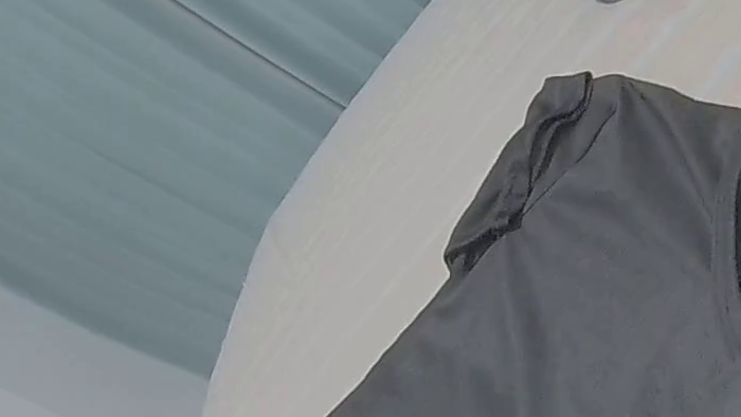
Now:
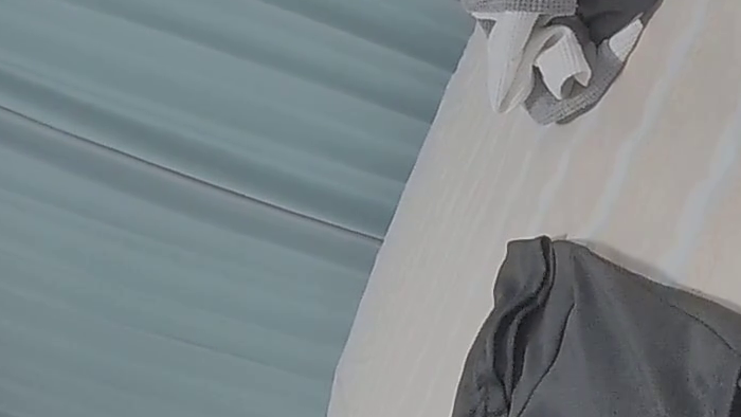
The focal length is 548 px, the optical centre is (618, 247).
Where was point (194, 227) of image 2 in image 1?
[160, 50]
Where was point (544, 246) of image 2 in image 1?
[586, 79]
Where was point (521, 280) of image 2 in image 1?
[557, 103]
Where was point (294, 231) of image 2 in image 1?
[259, 77]
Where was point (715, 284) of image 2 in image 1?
[735, 101]
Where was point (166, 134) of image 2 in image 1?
out of view
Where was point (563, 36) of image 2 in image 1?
out of view
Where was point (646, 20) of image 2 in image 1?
out of view
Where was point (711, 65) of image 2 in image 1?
out of view
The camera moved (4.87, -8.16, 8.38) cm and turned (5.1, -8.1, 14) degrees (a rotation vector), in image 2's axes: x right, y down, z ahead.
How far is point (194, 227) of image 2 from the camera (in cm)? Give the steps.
Same point in image 1: (160, 50)
Lens distortion: too large to triangulate
Estimated depth ≈ 150.6 cm
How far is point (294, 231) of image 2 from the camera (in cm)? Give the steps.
Same point in image 1: (259, 77)
Lens distortion: too large to triangulate
Estimated depth ≈ 163.2 cm
